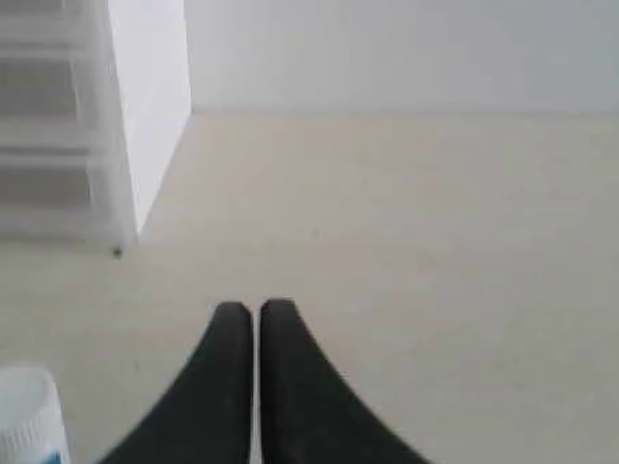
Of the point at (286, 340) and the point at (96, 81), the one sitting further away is the point at (96, 81).
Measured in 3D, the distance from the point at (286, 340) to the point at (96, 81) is 14 inches.
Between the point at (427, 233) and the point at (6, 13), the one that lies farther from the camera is the point at (427, 233).
